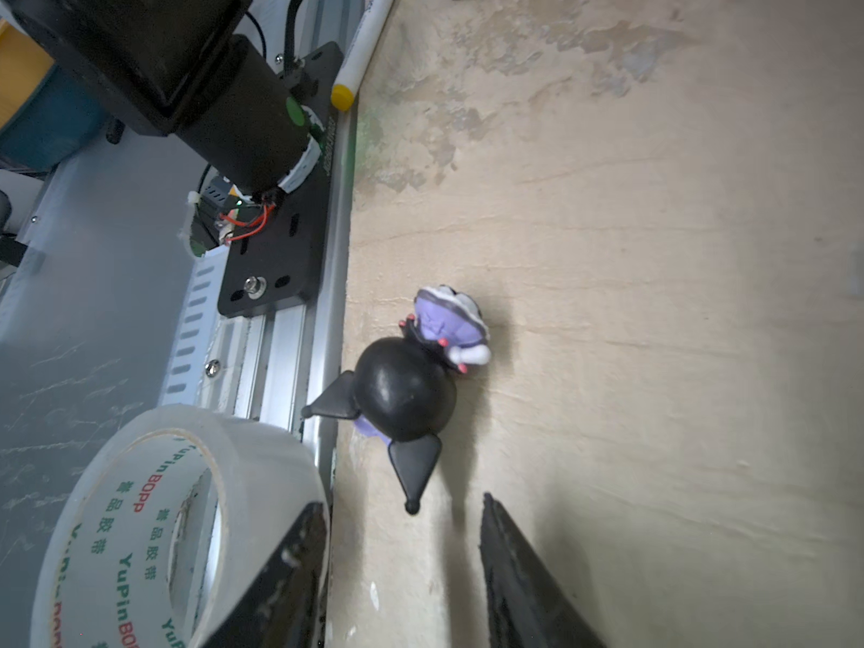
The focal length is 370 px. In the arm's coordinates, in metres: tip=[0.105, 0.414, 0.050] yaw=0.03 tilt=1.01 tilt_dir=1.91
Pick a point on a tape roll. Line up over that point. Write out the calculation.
Tape roll: pixel (121, 592)
Spot straight below the gripper: (446, 524)
Offset right in the picture ≈ -0.136 m
Offset up in the picture ≈ -0.024 m
Picture right, in the arm's axes = (cos(yaw), sin(yaw)) = (cos(0.03), sin(0.03)) = (1.000, 0.030)
Picture up, in the arm's axes = (-sin(yaw), cos(yaw)) = (-0.030, 1.000)
Move = offset right · picture right + offset up · picture up = -0.136 · (1.000, 0.030) + (-0.024) · (-0.030, 1.000) = (-0.135, -0.028) m
Target = tip + move = (0.105, 0.414) + (-0.135, -0.028) = (-0.030, 0.386) m
Distance to move = √((-0.135)² + (-0.028)²) = 0.138 m
Lined up before the move (within 0.02 m)? 0.138 ≥ 0.02, so no
